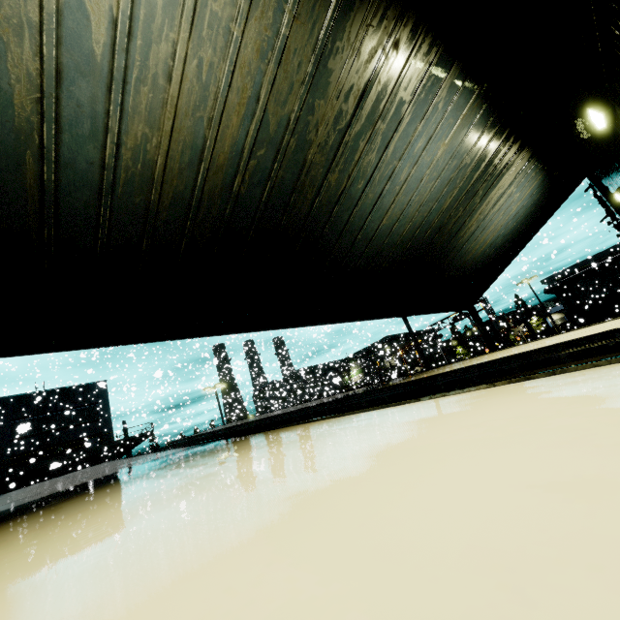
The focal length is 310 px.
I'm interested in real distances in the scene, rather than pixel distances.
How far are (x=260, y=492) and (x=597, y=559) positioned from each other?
90 cm

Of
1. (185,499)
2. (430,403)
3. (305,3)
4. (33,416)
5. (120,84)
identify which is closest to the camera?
(185,499)

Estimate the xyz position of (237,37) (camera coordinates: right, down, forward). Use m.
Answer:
(-0.72, -2.73, 3.11)

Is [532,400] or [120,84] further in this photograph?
[120,84]

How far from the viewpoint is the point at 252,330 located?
6395 millimetres

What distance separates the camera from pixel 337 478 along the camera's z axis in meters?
0.93

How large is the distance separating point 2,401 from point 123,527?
4096 centimetres

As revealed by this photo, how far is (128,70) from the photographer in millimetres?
2830

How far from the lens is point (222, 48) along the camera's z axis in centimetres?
310

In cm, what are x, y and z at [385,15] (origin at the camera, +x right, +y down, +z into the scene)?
(90, -356, 374)

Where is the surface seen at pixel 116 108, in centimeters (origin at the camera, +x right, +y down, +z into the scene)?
(-184, -193, 296)

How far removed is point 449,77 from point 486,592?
20.9 feet

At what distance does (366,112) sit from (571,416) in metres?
4.80

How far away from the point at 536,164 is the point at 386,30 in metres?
6.92

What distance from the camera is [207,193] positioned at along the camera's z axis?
13.1ft

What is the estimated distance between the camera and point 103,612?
1.81 ft

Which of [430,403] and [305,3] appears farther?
[305,3]

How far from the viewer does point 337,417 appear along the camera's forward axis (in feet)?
8.70

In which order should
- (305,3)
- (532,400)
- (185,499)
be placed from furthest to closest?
(305,3)
(185,499)
(532,400)

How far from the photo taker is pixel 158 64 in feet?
9.57

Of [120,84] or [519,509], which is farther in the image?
[120,84]

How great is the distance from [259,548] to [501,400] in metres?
1.18

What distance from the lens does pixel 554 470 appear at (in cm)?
58
